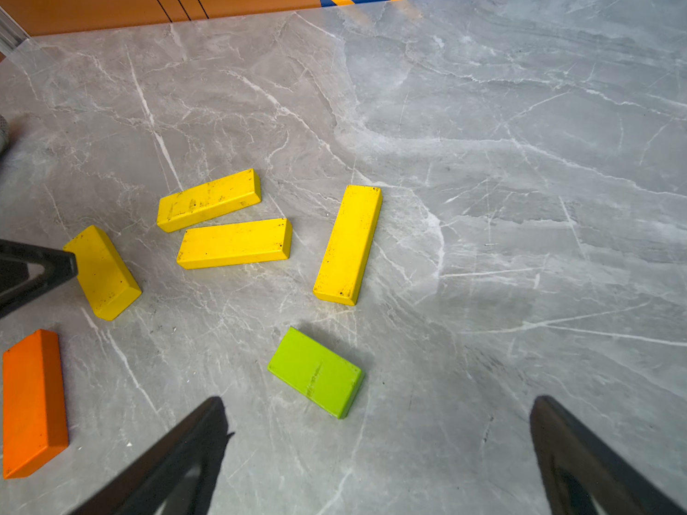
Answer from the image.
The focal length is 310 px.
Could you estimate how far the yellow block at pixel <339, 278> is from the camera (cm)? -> Around 22.4 cm.
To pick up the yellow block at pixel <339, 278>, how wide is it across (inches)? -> Around 1.3 in.
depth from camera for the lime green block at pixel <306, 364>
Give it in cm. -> Around 19.9 cm.
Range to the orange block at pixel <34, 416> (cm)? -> Around 20.9 cm.
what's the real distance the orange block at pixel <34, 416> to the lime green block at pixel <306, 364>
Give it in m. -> Around 0.189 m.
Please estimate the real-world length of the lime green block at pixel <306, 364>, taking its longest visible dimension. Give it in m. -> Around 0.059 m.
